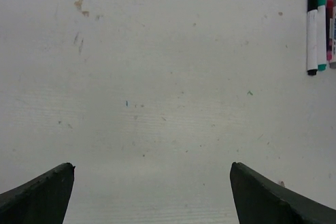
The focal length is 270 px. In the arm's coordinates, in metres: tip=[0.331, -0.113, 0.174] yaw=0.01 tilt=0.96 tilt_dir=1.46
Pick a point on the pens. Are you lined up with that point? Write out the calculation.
Pens: at (329, 26)
Spot straight below the gripper: (137, 159)
Gap right in the image ≈ 0.268 m
Gap up in the image ≈ 0.185 m
Image right, in the arm's axes = (cos(yaw), sin(yaw)) = (cos(0.01), sin(0.01)) = (1.000, 0.010)
Image up, in the arm's axes = (-sin(yaw), cos(yaw)) = (-0.010, 1.000)
Move = gap right × image right + gap up × image up = 0.268 × (1.000, 0.010) + 0.185 × (-0.010, 1.000) = (0.266, 0.188) m
Goal = tip + move = (0.331, -0.113) + (0.266, 0.188) = (0.597, 0.075) m
Length of the move = √(0.266² + 0.188²) = 0.326 m
Lined up (within 0.02 m)? 0.326 ≥ 0.02, so no
